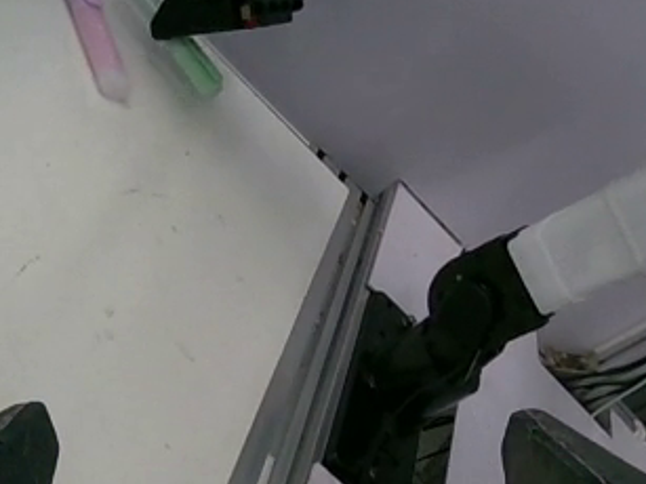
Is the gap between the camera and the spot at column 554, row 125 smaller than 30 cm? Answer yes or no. No.
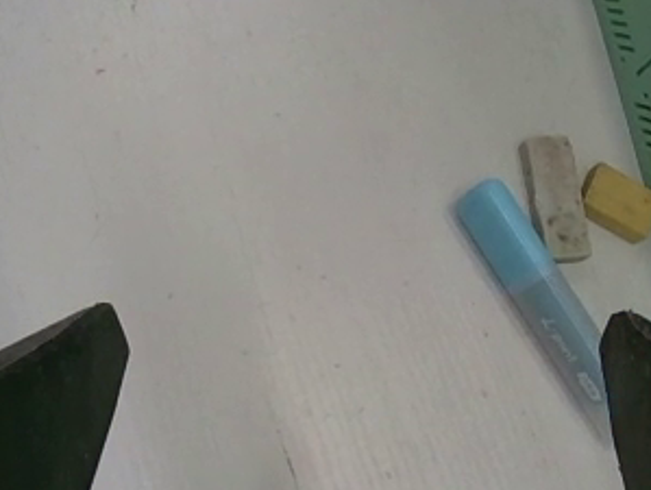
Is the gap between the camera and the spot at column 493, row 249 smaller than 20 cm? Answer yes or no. No.
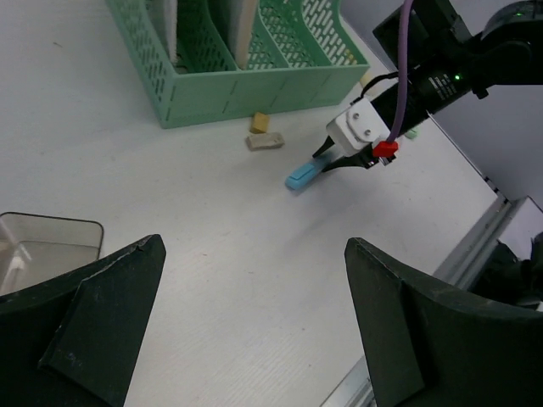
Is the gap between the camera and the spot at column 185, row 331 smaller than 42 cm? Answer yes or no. Yes.
